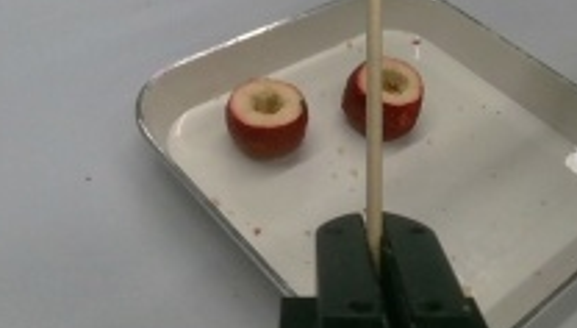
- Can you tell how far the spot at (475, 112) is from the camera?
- 0.247 metres.
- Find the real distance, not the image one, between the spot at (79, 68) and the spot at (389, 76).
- 0.126 metres.
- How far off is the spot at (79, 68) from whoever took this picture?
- 0.255 metres.
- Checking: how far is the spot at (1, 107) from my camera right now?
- 0.236 metres.
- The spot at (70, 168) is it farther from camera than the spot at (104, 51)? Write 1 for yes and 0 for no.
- 0
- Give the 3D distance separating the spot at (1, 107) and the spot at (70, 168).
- 0.045 metres.
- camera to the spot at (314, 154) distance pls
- 0.223 metres.
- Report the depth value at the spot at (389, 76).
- 0.232 metres.
